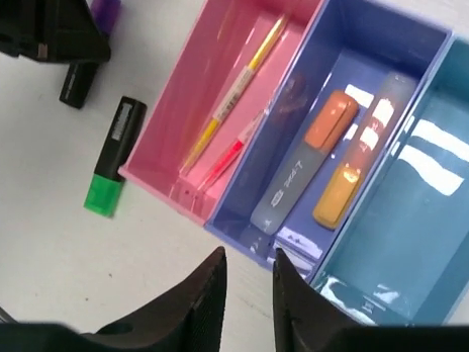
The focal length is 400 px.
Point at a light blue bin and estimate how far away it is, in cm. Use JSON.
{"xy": [468, 167], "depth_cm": 27.0}
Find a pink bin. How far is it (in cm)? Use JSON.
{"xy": [241, 85], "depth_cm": 31.2}
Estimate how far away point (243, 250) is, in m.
0.242
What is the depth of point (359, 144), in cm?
27.9
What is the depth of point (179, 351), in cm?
7.7
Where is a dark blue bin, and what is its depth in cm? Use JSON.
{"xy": [367, 105], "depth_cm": 29.0}
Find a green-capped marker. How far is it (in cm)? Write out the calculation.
Pixel: (110, 155)
Edges: (97, 213), (133, 99)
Size in the image = √((133 - 97)² + (213 - 99)²) = 120 px
Physical size ≈ 10.4 cm
Distance from the camera = focal length × physical size / size in the image = 400 × 10.4 / 120 = 34.7 cm
